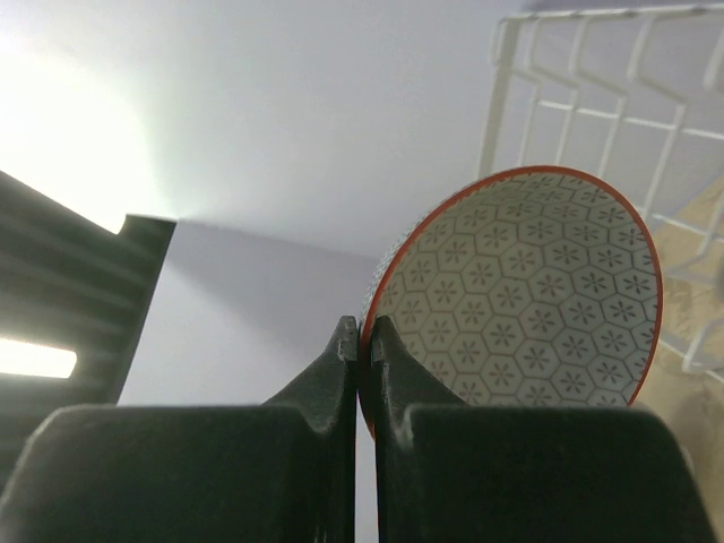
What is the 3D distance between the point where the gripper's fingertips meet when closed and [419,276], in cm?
3.2

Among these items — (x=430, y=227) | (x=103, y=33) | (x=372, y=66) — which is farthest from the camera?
(x=103, y=33)

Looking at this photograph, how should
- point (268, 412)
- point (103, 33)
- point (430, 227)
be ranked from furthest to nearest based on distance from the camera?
point (103, 33) → point (430, 227) → point (268, 412)

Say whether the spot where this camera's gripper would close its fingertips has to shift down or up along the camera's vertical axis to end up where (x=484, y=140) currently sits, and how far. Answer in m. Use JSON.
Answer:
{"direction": "up", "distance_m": 0.123}

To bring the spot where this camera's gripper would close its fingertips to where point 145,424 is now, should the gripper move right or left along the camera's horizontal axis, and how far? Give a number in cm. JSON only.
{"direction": "left", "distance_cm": 1.6}

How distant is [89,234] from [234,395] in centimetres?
169.4

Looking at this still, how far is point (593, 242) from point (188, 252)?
1025 mm

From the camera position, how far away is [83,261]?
216.0 cm

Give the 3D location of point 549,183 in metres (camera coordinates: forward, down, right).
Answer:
(0.156, -0.033, 0.063)

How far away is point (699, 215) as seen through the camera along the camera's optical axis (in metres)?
0.41

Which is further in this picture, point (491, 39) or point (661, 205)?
point (661, 205)

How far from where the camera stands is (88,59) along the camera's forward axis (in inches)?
19.32

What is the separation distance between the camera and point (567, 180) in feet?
0.50

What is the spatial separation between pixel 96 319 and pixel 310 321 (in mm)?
1872

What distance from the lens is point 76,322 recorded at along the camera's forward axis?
7.184 feet

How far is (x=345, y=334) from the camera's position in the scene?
12.3 cm

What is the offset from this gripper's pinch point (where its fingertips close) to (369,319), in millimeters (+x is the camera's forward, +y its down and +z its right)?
(-20, -4, 1)

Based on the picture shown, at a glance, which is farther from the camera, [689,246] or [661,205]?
[661,205]

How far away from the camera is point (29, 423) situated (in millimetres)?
2063

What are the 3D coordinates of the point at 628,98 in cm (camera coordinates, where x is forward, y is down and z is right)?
(34.9, -14.2, 20.6)

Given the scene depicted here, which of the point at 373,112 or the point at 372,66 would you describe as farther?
the point at 373,112

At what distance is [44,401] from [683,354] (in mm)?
2583

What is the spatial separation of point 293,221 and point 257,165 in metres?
0.21

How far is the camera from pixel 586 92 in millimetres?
357

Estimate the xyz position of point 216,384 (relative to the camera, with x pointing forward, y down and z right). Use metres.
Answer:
(0.970, 0.233, -0.335)

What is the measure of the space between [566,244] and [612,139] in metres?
0.29

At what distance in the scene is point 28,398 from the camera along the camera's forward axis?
79.99 inches
